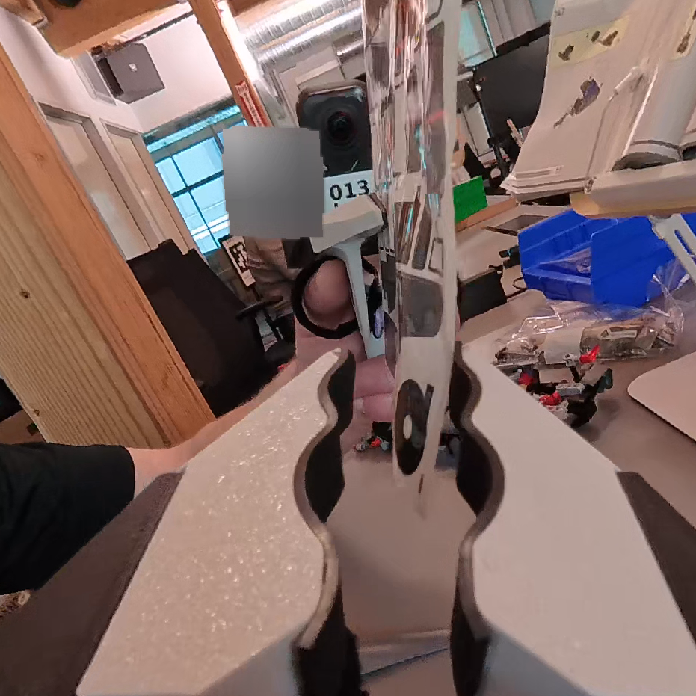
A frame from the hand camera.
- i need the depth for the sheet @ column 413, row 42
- Estimated at 128 millimeters.
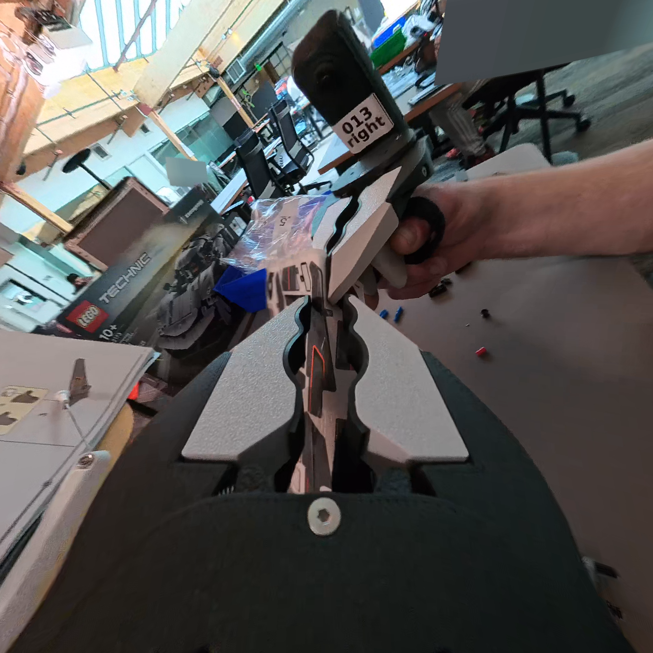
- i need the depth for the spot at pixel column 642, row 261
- Estimated at 392 millimeters.
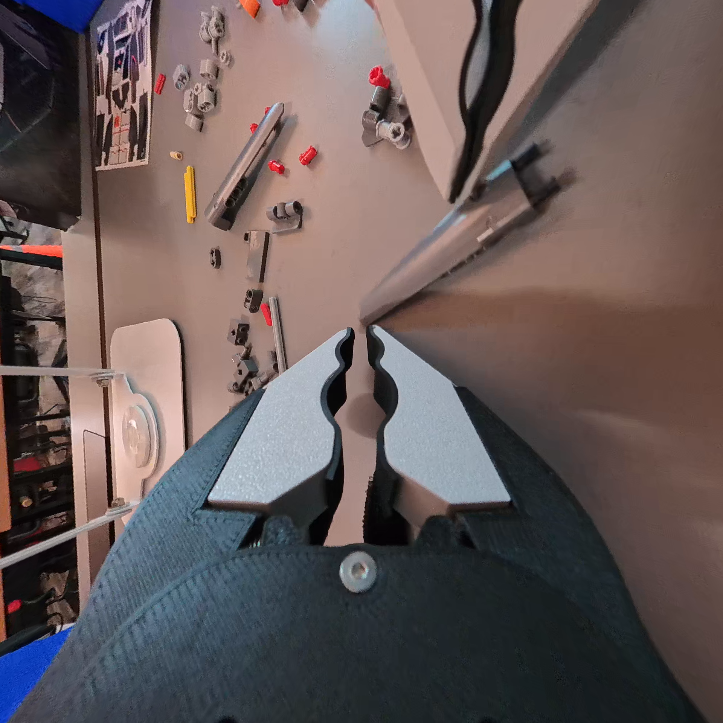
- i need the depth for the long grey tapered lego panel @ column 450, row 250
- Estimated at 120 millimeters.
